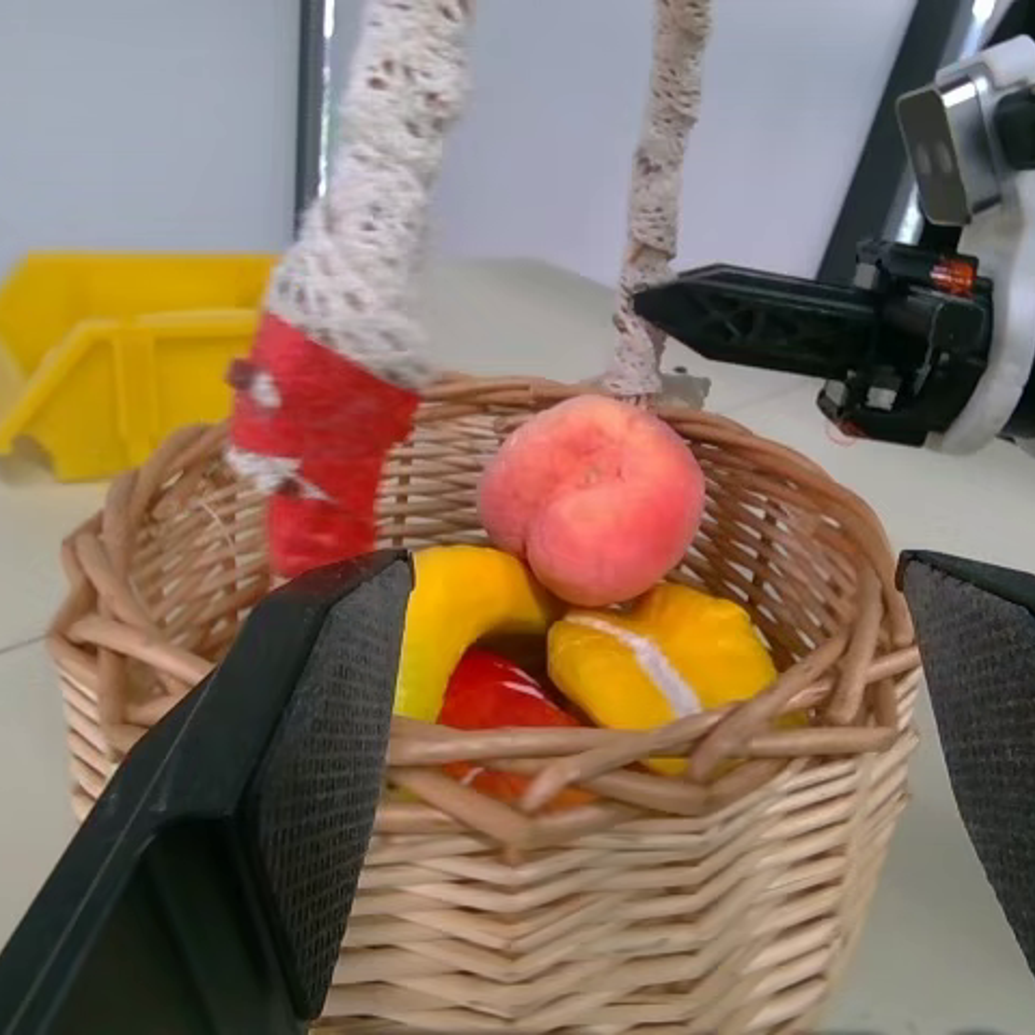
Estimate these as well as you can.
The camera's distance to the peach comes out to 0.236 m.
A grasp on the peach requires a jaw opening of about 0.060 m.
